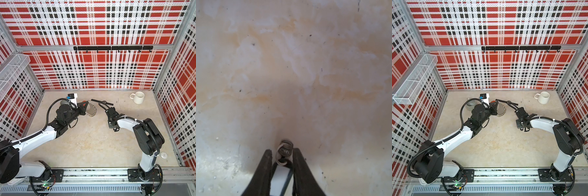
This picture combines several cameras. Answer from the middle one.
The distance separating the keys at (284, 151) from the fingertips is 14 millimeters.
